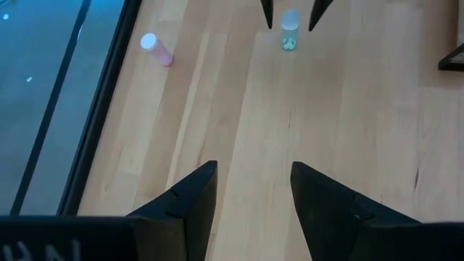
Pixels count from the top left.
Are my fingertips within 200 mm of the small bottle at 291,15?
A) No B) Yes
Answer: A)
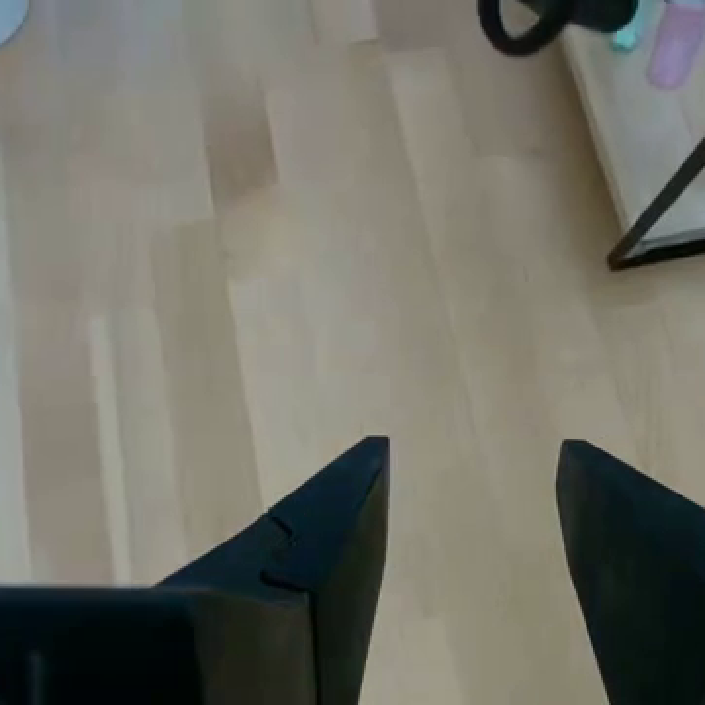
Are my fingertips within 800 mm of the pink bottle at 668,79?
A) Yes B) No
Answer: A)
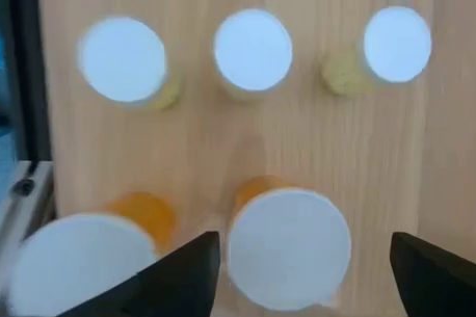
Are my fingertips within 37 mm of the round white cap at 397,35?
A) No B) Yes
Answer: A)
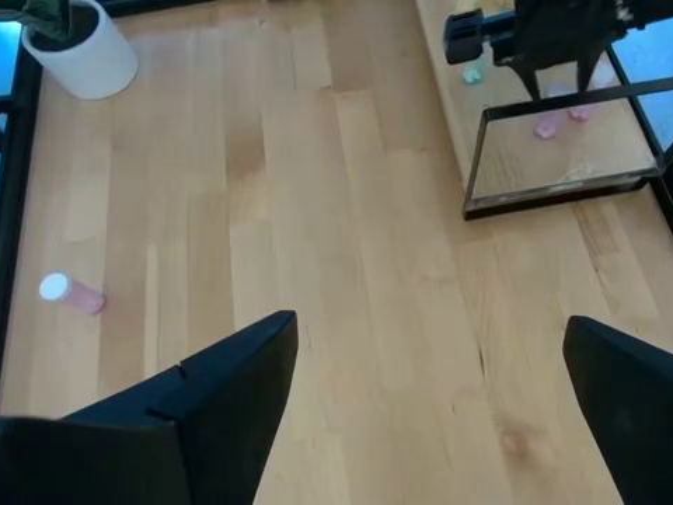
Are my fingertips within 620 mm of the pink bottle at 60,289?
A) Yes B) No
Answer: A)
